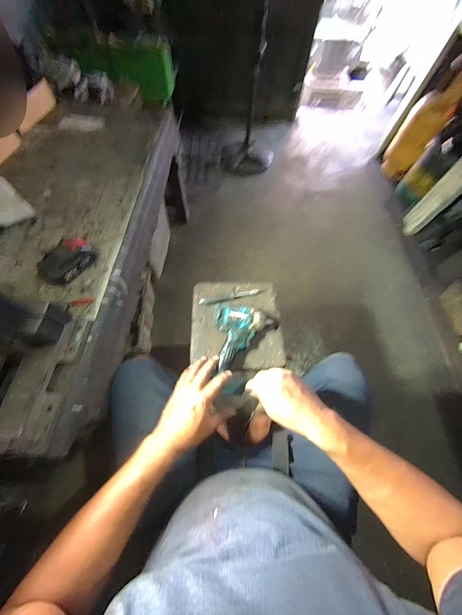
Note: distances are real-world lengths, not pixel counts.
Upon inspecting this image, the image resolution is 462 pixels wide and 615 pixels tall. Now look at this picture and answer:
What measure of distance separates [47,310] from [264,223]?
4.215 feet

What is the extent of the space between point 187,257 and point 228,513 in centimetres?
113.7

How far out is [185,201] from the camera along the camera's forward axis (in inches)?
50.13

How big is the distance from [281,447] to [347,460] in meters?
0.159

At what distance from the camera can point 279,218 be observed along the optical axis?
143.0 centimetres

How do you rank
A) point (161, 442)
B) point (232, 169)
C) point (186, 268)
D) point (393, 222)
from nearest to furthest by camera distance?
point (161, 442) → point (186, 268) → point (393, 222) → point (232, 169)

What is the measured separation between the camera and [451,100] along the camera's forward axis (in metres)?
1.118

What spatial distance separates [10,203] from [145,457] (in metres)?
0.790

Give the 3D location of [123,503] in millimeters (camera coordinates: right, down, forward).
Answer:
(-156, 286, 316)

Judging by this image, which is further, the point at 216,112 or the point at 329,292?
the point at 216,112

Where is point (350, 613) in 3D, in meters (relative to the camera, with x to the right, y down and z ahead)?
(0.097, 0.249, 0.177)

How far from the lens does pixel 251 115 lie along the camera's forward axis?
1484 mm

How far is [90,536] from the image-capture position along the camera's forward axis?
28.9cm

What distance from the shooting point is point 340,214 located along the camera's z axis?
1365 millimetres

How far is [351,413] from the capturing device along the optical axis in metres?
0.504

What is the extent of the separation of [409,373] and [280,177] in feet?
5.059

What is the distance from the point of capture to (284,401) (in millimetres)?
363

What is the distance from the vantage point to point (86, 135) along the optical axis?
85.7 cm

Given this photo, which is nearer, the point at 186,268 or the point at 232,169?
the point at 186,268

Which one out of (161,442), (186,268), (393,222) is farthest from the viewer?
(393,222)

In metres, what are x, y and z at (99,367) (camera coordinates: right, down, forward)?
(-0.284, 0.129, 0.468)

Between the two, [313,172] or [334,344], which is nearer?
[334,344]

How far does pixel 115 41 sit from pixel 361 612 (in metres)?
2.086
